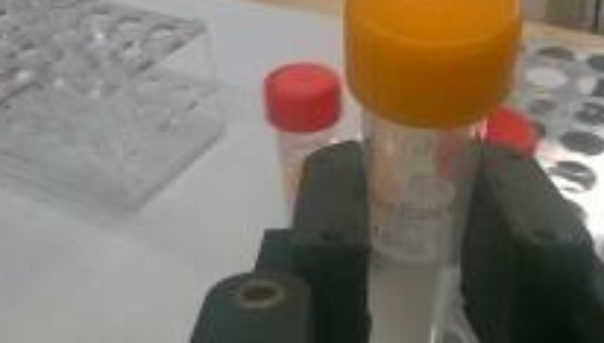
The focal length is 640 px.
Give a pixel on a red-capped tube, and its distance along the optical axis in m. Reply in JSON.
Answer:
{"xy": [306, 115], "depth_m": 0.169}

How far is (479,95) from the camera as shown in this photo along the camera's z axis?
0.069m

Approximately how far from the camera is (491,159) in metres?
0.093

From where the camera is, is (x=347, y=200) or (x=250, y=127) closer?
(x=347, y=200)

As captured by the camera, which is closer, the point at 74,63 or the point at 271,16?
the point at 74,63

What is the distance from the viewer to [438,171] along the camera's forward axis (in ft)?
0.255

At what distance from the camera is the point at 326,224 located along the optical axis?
0.079m

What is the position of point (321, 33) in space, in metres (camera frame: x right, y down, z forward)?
(0.016, -0.106, 0.500)

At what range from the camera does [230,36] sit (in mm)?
505

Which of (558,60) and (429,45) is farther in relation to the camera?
(558,60)

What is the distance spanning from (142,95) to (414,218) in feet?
0.992

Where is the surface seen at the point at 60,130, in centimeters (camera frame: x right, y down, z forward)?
(-12.6, -2.1, 35.1)

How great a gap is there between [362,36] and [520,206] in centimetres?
3.1

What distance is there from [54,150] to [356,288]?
0.325 metres

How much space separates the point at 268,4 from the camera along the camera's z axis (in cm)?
59.6

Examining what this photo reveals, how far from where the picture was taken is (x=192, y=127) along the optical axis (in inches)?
14.75

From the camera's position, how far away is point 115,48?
1.119 ft

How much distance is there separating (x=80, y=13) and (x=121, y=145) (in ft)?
0.316

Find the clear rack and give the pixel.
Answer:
(63, 83)
